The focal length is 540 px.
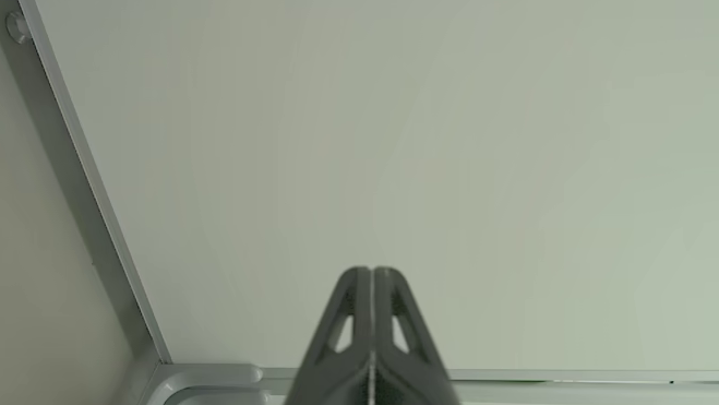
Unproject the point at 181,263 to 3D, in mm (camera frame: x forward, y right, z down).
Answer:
(819, -276, 95)

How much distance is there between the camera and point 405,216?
762 mm

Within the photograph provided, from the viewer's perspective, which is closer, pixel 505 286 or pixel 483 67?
pixel 483 67

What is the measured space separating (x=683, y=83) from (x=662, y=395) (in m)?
0.46

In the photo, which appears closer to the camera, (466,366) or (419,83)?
(419,83)

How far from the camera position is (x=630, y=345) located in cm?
79.2

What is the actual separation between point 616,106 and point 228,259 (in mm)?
569

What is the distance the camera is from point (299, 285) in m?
0.83

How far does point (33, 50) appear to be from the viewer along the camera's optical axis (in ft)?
2.57

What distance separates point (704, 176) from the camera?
0.66 m

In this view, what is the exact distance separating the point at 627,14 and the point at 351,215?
408 millimetres

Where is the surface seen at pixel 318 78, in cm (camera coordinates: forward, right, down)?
(69.4, -5.0, -15.2)

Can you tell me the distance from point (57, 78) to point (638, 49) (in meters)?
0.71

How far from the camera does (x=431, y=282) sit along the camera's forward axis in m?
0.80

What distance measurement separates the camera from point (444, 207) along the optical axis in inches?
29.55

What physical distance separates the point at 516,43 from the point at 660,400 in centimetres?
57.4

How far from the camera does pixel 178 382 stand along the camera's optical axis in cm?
92.0

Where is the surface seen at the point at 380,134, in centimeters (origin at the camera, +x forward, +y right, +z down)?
(71.7, 2.9, -8.6)

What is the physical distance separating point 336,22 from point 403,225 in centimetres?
27.9

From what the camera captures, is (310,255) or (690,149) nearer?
(690,149)

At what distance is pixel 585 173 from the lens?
27.57 inches
